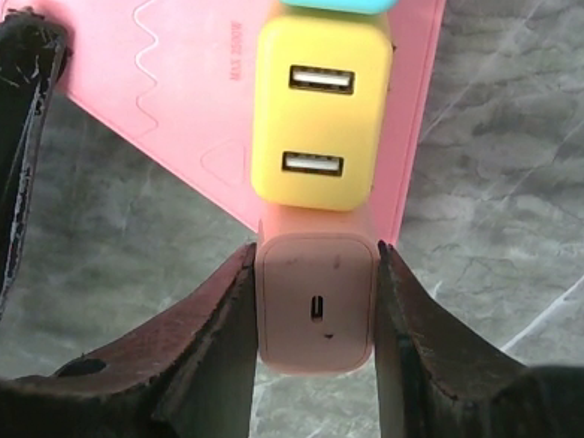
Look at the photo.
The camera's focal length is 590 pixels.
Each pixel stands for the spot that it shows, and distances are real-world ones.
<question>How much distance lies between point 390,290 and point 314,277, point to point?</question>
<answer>0.023 meters</answer>
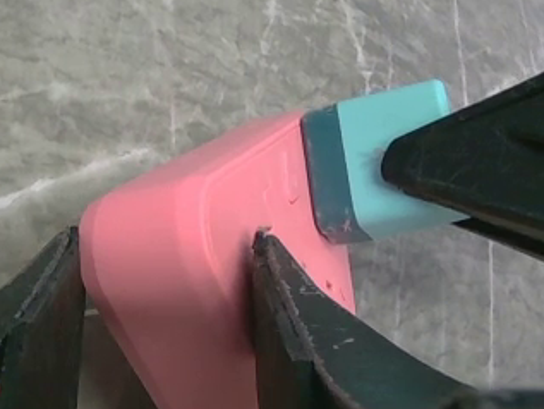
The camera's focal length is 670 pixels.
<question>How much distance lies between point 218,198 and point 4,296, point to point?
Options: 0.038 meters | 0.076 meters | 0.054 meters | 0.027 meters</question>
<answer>0.054 meters</answer>
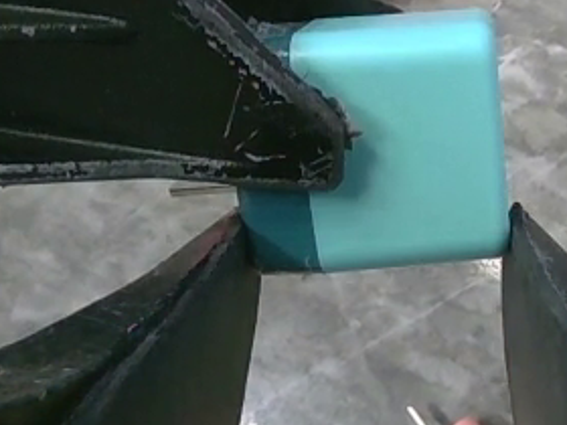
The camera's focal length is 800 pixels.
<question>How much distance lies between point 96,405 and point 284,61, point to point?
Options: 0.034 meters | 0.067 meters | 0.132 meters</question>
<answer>0.067 meters</answer>
